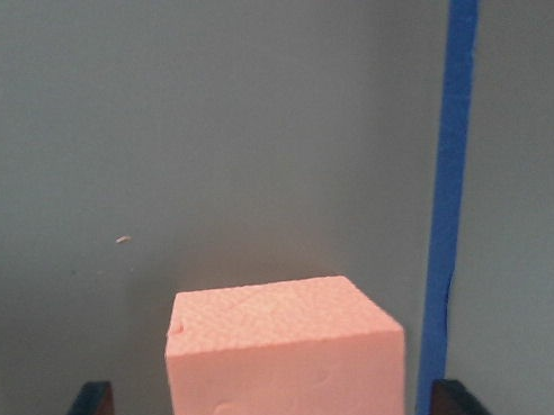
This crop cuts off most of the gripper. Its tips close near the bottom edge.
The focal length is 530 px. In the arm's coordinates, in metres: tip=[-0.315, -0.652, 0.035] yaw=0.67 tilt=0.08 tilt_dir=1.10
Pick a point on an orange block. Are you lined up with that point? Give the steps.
Orange block: pixel (286, 370)
Where the gripper would land: (270, 396)
Gap right in the image ≈ 0.000 m
Gap up in the image ≈ 0.019 m
Image right, in the arm's axes = (cos(yaw), sin(yaw)) = (cos(0.67), sin(0.67)) = (0.784, 0.621)
Image up, in the arm's axes = (-sin(yaw), cos(yaw)) = (-0.621, 0.784)
Move = gap right * image right + gap up * image up = 0.000 * (0.784, 0.621) + 0.019 * (-0.621, 0.784) = (-0.012, 0.015) m
Goal = tip + move = (-0.315, -0.652) + (-0.012, 0.015) = (-0.327, -0.637) m
Distance to move = sqrt((-0.012)^2 + 0.015^2) = 0.019 m
Lined up (within 0.02 m)? 0.019 < 0.02, so yes
